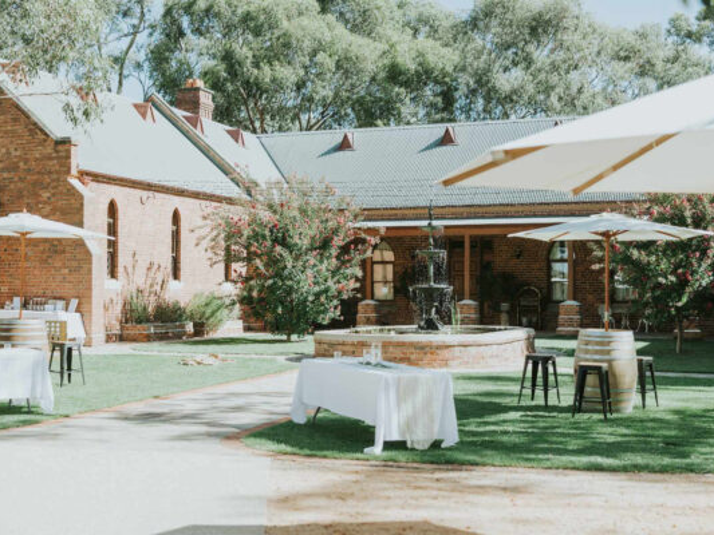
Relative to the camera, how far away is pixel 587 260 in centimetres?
2479

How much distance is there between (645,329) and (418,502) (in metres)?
20.2

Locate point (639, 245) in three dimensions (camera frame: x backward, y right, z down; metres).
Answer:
(-18.12, 6.11, -0.48)

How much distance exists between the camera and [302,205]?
20111 mm

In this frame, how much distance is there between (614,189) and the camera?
224 inches

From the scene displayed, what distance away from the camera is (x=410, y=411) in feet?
24.9

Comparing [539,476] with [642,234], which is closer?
[539,476]

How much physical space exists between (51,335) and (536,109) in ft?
92.7

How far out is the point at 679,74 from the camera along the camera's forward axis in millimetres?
37112

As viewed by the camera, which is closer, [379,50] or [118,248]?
[118,248]

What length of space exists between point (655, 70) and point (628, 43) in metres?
1.74

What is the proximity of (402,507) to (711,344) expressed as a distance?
54.9ft

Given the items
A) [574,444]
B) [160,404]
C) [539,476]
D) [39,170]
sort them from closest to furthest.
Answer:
1. [539,476]
2. [574,444]
3. [160,404]
4. [39,170]

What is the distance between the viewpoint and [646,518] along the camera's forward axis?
5.33 metres

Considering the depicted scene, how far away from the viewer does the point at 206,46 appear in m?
36.9

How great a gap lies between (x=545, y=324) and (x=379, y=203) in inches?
250

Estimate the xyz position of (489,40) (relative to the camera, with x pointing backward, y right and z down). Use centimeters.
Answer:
(-3870, 613, -1050)

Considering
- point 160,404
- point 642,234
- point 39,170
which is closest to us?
point 160,404

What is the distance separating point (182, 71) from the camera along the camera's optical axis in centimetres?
3800

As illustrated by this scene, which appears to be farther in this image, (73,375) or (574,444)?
(73,375)

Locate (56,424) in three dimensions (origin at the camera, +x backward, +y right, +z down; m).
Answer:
(-8.81, -3.18, 1.67)

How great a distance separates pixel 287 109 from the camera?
129 feet

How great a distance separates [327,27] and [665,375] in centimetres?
2692
